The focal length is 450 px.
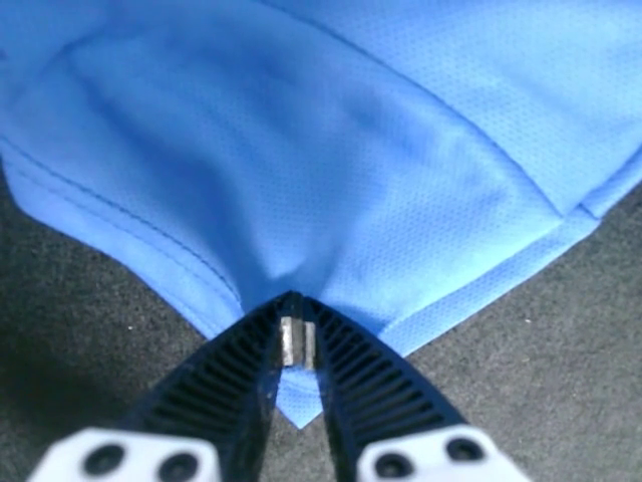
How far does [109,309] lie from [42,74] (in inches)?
2.80

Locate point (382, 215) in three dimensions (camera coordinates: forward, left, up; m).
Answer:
(0.126, -0.018, 0.005)

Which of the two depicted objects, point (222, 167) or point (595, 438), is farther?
point (595, 438)

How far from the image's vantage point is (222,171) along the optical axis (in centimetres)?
12.4

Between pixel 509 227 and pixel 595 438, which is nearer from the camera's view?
pixel 509 227

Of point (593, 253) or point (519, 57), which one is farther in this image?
point (593, 253)

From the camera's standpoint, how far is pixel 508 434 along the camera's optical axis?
16.4 centimetres

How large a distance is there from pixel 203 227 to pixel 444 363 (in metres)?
0.091

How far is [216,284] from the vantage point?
0.443ft

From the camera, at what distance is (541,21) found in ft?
0.354

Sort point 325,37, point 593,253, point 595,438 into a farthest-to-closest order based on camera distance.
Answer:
point 595,438
point 593,253
point 325,37

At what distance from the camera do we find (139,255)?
0.132m

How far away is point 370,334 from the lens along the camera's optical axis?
4.21 inches

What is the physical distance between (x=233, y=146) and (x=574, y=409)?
0.477 ft

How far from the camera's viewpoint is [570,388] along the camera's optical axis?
0.156m

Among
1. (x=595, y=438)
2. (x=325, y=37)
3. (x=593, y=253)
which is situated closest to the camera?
(x=325, y=37)

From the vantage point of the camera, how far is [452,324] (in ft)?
0.450

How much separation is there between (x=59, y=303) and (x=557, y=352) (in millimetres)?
161

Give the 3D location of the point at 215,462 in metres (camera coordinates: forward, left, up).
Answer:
(0.073, 0.016, -0.036)

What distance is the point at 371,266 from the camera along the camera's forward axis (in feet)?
0.427

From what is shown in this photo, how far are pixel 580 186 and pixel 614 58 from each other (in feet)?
0.105

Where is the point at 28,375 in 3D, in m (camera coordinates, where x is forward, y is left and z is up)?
(0.156, 0.098, -0.048)

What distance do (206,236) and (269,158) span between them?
0.029 meters
